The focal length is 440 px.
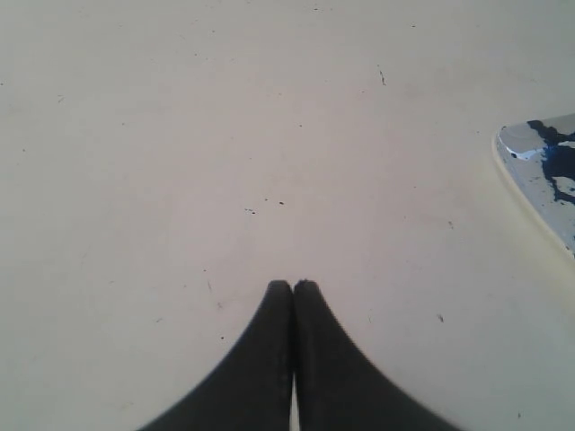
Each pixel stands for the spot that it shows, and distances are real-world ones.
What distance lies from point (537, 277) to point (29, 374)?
29.4 cm

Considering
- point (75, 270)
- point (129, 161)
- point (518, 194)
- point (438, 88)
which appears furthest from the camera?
point (438, 88)

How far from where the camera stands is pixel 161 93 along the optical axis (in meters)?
0.430

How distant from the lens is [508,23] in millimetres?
521

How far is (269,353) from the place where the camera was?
0.081 metres

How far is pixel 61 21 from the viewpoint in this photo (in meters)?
0.557

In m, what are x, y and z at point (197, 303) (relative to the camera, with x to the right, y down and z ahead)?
(-0.053, 0.064, 0.262)

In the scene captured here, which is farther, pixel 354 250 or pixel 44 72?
pixel 44 72

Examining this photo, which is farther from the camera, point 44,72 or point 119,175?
point 44,72

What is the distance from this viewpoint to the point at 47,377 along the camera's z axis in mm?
234

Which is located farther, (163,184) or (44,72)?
(44,72)

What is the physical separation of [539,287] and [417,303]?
7.5 centimetres

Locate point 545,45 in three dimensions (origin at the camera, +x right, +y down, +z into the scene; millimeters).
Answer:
(281, -163, 484)

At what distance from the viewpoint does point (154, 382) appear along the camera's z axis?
230 mm

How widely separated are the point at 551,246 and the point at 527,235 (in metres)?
0.015

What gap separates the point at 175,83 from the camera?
0.443 meters

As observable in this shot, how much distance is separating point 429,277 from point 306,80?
24.7cm

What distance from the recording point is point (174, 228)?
30.4 cm

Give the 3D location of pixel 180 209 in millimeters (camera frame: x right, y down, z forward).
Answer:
(-76, 10, 317)

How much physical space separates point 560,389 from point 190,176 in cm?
26.7

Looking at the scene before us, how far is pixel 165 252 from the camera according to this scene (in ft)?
0.950

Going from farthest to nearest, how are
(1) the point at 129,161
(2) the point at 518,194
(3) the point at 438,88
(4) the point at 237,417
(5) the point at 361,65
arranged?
(5) the point at 361,65, (3) the point at 438,88, (1) the point at 129,161, (2) the point at 518,194, (4) the point at 237,417

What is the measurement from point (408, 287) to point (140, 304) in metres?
0.160
